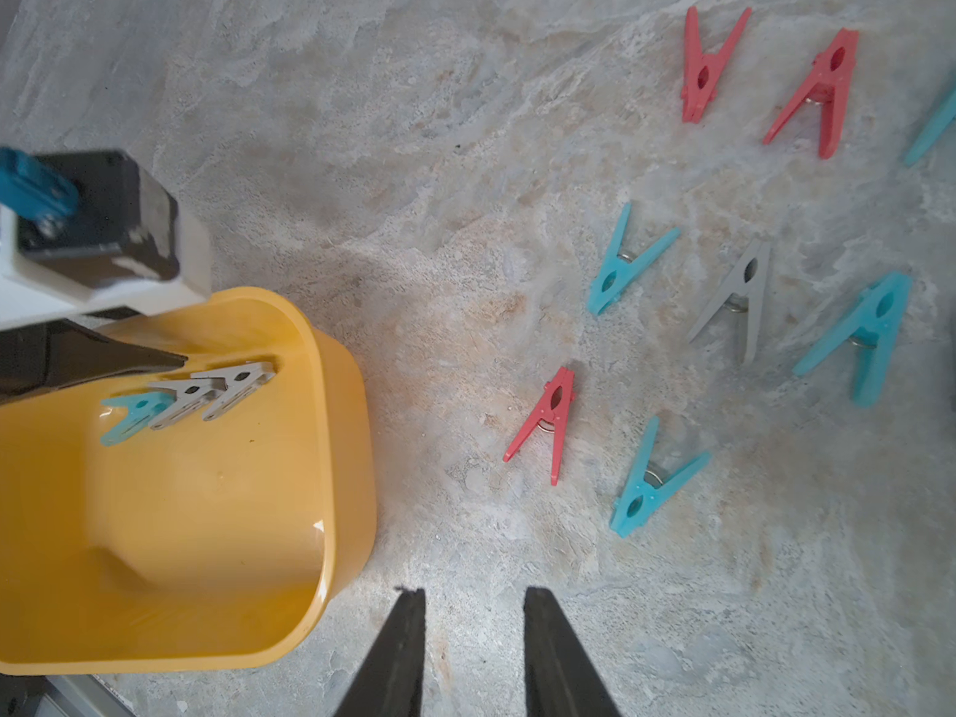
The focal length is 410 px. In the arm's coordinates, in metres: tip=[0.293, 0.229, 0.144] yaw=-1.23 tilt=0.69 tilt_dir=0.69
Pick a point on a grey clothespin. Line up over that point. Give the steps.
Grey clothespin: pixel (739, 296)
Spot straight below the gripper: (544, 515)
Gap right in the image ≈ 0.096 m
Gap up in the image ≈ 0.100 m
Image right, in the arm's axes = (cos(yaw), sin(yaw)) = (cos(-1.23), sin(-1.23)) = (0.334, -0.942)
Image up, in the arm's axes = (-sin(yaw), cos(yaw)) = (0.942, 0.334)
Move = gap right × image right + gap up × image up = 0.096 × (0.334, -0.942) + 0.100 × (0.942, 0.334) = (0.126, -0.057) m
Goal = tip + move = (0.293, 0.229) + (0.126, -0.057) = (0.419, 0.172) m
Length of the move = √(0.126² + (-0.057)²) = 0.138 m
Lined up to begin with (within 0.02 m)? 0.138 ≥ 0.02, so no
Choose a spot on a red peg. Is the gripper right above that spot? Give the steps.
Red peg: pixel (825, 86)
Spot straight below the gripper: (544, 515)
Gap right in the image ≈ 0.139 m
Gap up in the image ≈ 0.192 m
Image right, in the arm's axes = (cos(yaw), sin(yaw)) = (cos(-1.23), sin(-1.23)) = (0.334, -0.942)
Image up, in the arm's axes = (-sin(yaw), cos(yaw)) = (0.942, 0.334)
Move = gap right × image right + gap up × image up = 0.139 × (0.334, -0.942) + 0.192 × (0.942, 0.334) = (0.227, -0.067) m
Goal = tip + move = (0.293, 0.229) + (0.227, -0.067) = (0.520, 0.162) m
Length of the move = √(0.227² + (-0.067)²) = 0.237 m
Lined up (within 0.02 m)? 0.237 ≥ 0.02, so no
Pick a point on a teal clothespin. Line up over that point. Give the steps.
Teal clothespin: pixel (870, 326)
Spot straight below the gripper: (544, 515)
Gap right in the image ≈ 0.145 m
Gap up in the image ≈ 0.082 m
Image right, in the arm's axes = (cos(yaw), sin(yaw)) = (cos(-1.23), sin(-1.23)) = (0.334, -0.942)
Image up, in the arm's axes = (-sin(yaw), cos(yaw)) = (0.942, 0.334)
Move = gap right × image right + gap up × image up = 0.145 × (0.334, -0.942) + 0.082 × (0.942, 0.334) = (0.126, -0.109) m
Goal = tip + move = (0.293, 0.229) + (0.126, -0.109) = (0.419, 0.120) m
Length of the move = √(0.126² + (-0.109)²) = 0.167 m
Lined up to begin with (within 0.02 m)? 0.167 ≥ 0.02, so no
